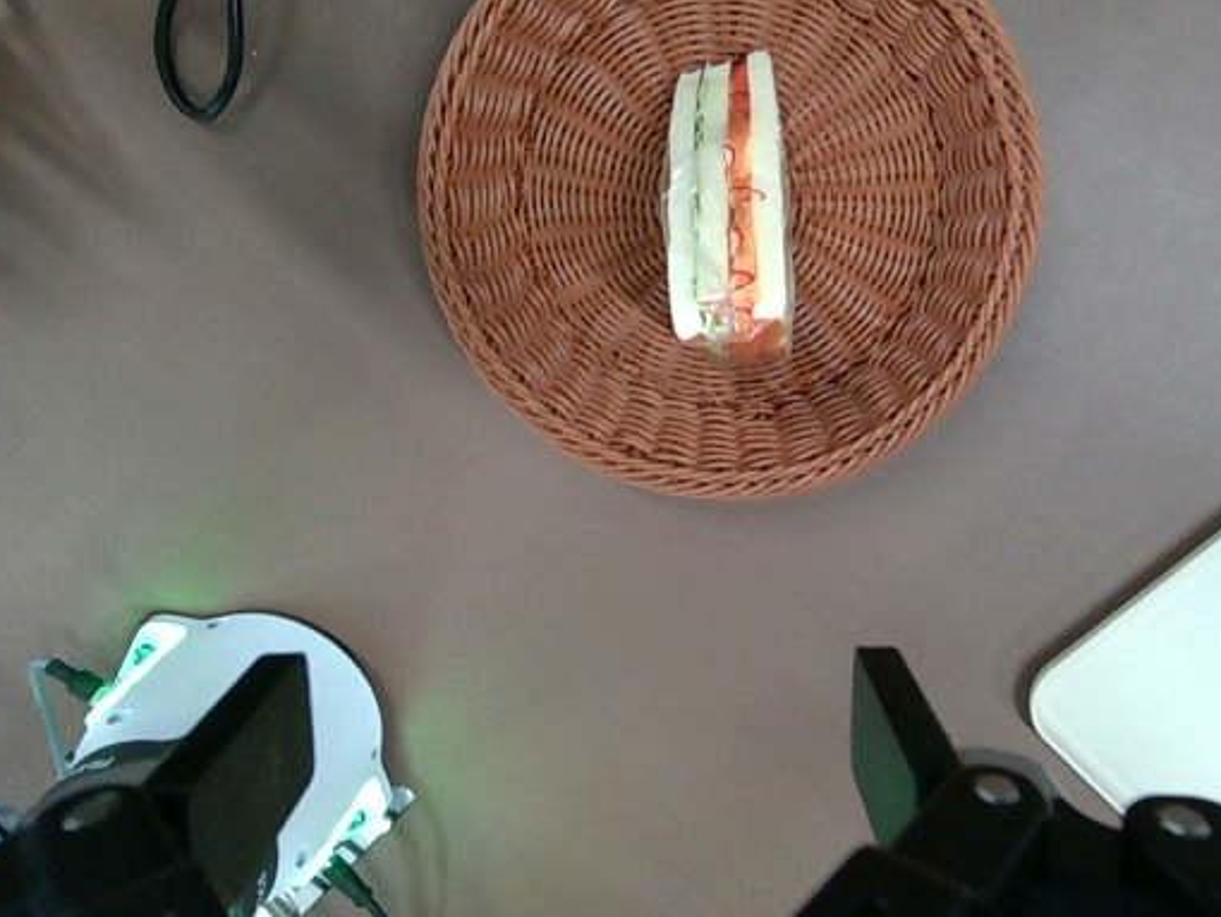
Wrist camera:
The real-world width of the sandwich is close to 0.05 m.
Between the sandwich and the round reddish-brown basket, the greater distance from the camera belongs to the round reddish-brown basket.
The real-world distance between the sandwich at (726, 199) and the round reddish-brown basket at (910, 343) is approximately 0.14 m.
